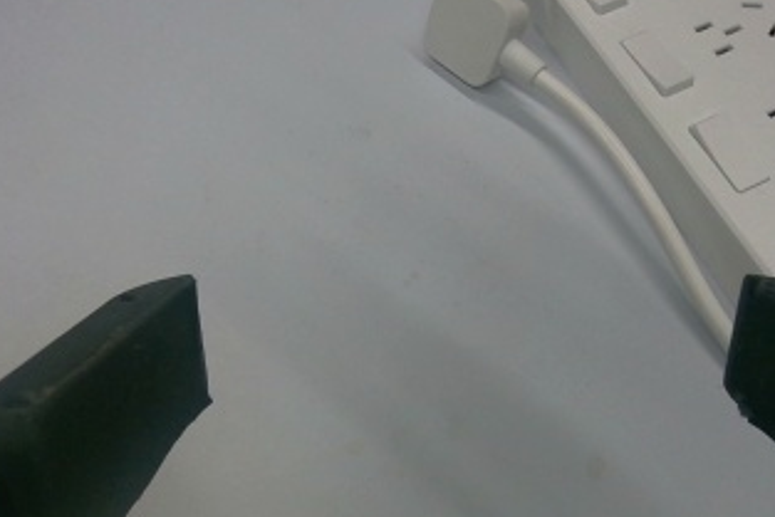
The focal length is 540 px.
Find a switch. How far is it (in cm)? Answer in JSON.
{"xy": [662, 68], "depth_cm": 19.9}
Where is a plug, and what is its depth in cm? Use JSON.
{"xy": [476, 18], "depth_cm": 20.7}
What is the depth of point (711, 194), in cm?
18.2
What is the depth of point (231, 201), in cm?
21.5
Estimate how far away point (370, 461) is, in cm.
17.8
